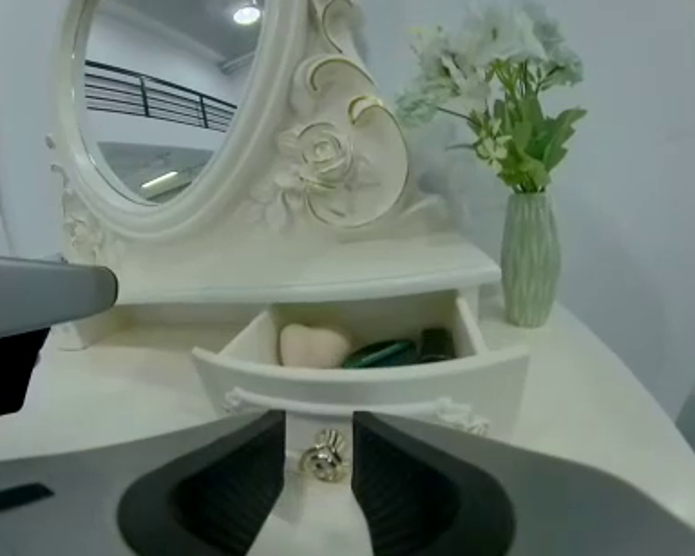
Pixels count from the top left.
Estimate depth: the surface at 357,319. -> 0.202 meters
Depth of the surface at 147,431 from the viewer? -> 0.178 meters
For the log: distance between the surface at 145,93 and the surface at 357,319? -> 5.267 meters
Quick one: how much further out is the surface at 263,182 than the surface at 270,439? -> 0.211 meters
